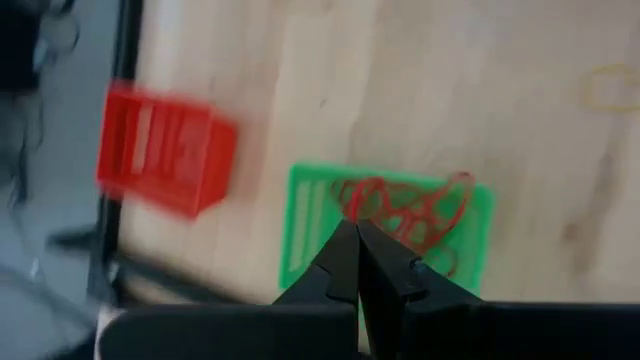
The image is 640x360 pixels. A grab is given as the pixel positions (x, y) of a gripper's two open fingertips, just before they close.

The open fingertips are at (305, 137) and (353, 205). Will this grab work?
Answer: Yes

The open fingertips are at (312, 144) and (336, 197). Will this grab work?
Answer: Yes

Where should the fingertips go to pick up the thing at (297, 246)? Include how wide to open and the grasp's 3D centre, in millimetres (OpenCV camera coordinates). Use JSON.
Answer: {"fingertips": [[340, 202], [355, 139]], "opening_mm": 55, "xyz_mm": [22, -10, 276]}

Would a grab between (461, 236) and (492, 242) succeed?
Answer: Yes

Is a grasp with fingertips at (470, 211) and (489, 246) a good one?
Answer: No

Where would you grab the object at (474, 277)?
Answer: [[459, 227], [501, 230]]

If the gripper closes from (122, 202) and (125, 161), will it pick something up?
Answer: No

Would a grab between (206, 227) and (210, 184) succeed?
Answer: No

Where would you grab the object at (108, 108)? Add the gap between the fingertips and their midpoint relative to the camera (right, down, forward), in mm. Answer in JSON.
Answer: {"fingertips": [[157, 165], [157, 217]], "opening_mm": 58, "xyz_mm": [-184, 9, 359]}

